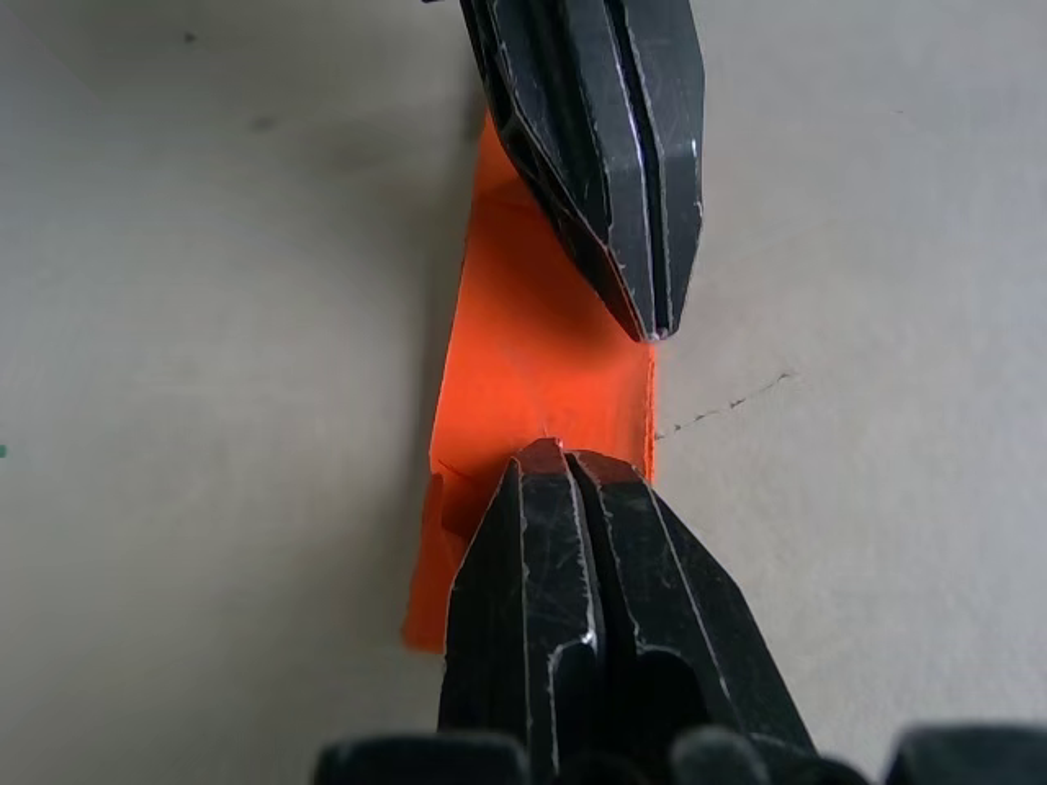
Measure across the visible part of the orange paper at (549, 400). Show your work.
True size ≈ 3.7 cm
Opposite edges: (444, 383), (652, 417)
Apparent size = √((652 − 444)² + (417 − 383)²) = 211 px
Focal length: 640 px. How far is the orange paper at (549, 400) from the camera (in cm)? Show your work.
Distance = focal length × true size / apparent size = 640 × 3.7 / 211 = 11.2 cm
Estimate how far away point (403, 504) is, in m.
0.11
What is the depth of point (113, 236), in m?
0.13
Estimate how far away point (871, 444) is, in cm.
11.4
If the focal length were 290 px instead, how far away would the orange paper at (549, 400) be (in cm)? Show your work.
Distance = focal length × true size / apparent size = 290 × 3.7 / 211 = 5.1 cm
